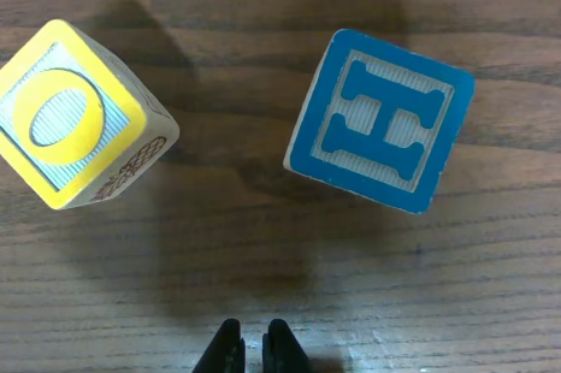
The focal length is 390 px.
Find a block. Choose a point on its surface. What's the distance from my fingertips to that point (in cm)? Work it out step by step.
Where the fingertips would meet: pixel (245, 342), depth ≈ 9.5 cm
Block: pixel (387, 102), depth ≈ 7.8 cm
Forward = object depth - fingertip depth = 7.8 - 9.5 = -1.7 cm
Right of the fingertips ≈ 2.8 cm
Down from the fingertips ≈ -5.4 cm
Distance = sqrt(forward^2 + right^2 + down^2) = sqrt((-1.7)^2 + 2.8^2 + (-5.4)^2) = 6.3 cm
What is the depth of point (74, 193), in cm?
8.3
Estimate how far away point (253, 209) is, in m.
0.112
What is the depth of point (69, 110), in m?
0.081
